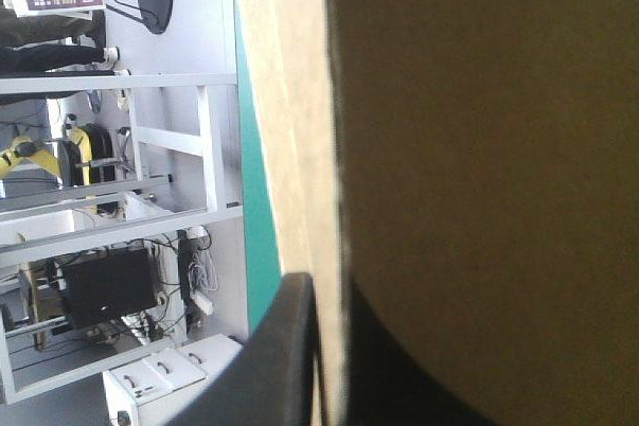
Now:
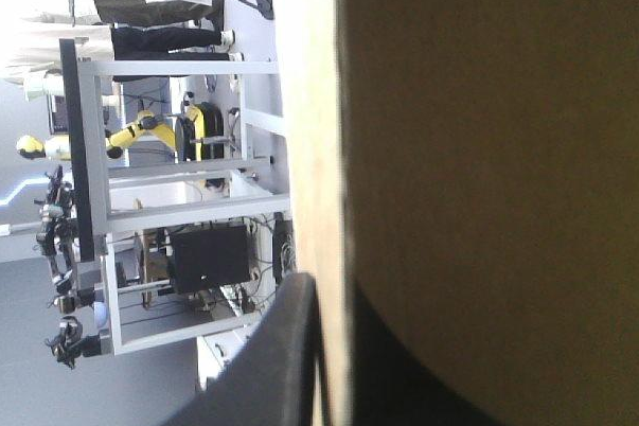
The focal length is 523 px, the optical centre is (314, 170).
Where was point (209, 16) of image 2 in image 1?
[89, 32]
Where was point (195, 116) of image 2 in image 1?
[80, 138]
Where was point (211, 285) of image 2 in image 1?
[112, 316]
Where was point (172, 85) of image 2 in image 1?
[50, 108]
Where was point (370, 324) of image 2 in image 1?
on the gripper
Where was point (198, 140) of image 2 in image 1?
[85, 164]
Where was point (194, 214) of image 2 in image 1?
[88, 240]
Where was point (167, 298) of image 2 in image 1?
[63, 336]
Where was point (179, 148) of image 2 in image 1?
[64, 174]
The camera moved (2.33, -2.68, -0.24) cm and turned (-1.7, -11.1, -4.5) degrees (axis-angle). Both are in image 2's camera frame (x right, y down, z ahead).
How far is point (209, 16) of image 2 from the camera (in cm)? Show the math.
In image 1: (89, 32)
Lens distortion: small
With the camera's turn undone = (89, 32) rotated by (1.7, 11.1, 4.5) degrees = (211, 11)
Disparity in y = 11 − 16 = -5 px, too small to triangulate
Depth ≈ 348.8 cm
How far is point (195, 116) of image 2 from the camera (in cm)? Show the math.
In image 1: (80, 138)
Lens distortion: small
With the camera's turn undone = (80, 138) rotated by (1.7, 11.1, 4.5) degrees = (196, 112)
Disparity in y = 112 − 116 = -4 px, too small to triangulate
Depth ≈ 377.4 cm
